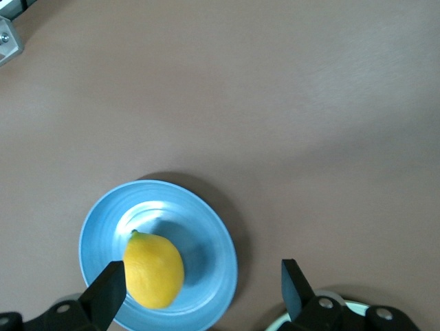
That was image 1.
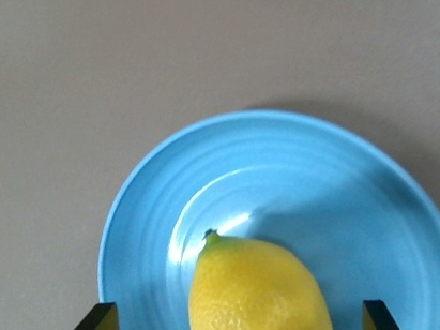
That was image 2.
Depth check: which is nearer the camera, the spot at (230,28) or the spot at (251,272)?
the spot at (251,272)
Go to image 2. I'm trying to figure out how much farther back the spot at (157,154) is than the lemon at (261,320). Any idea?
approximately 51 mm
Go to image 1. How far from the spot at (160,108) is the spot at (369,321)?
approximately 279 mm
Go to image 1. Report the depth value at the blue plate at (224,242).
approximately 304 mm
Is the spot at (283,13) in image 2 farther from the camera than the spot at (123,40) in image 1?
no
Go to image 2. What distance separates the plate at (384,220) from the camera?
approximately 189 mm
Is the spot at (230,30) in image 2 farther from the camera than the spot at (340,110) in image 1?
no
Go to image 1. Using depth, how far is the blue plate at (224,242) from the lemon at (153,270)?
approximately 82 mm
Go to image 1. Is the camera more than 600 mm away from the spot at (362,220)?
no
